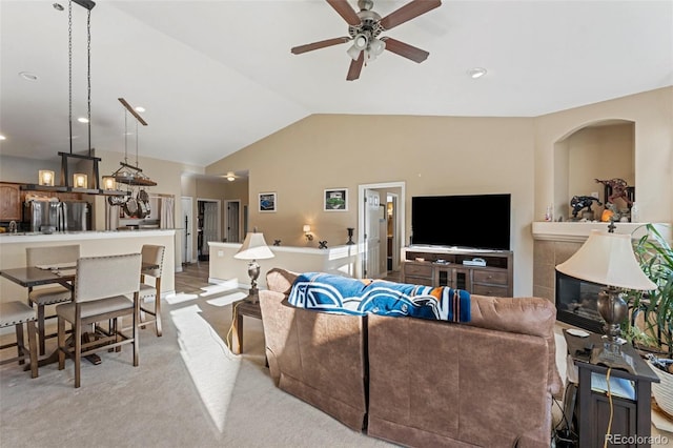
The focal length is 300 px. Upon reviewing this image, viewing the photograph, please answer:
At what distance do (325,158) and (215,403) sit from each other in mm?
5113

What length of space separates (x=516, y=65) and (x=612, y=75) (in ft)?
3.26

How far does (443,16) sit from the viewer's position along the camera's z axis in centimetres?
258

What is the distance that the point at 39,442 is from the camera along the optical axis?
5.84 ft

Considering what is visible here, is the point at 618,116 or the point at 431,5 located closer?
the point at 431,5

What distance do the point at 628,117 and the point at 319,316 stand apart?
4.33 metres

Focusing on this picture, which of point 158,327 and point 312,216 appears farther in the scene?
point 312,216

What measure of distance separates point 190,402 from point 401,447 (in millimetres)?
1509

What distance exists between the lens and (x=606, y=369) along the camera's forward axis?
1.44m

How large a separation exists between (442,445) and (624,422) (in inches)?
34.5

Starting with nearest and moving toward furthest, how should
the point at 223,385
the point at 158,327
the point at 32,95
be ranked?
the point at 223,385, the point at 158,327, the point at 32,95

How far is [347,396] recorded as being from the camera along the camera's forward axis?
1.90 metres

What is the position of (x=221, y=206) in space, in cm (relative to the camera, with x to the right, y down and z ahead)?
(-386, -58, 994)

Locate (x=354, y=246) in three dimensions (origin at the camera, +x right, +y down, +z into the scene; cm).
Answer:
(36, 44, 577)

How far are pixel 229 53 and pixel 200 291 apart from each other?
157 inches

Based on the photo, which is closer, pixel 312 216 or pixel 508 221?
pixel 508 221

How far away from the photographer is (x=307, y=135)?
21.9ft

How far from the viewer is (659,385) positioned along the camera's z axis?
190cm

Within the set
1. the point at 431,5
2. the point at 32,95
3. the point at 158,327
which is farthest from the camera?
the point at 32,95

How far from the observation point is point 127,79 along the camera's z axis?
426 centimetres

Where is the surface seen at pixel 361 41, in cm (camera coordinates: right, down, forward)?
(19, -143, 233)

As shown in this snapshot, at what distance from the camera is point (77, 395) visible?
226cm

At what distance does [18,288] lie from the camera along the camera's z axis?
3482 millimetres
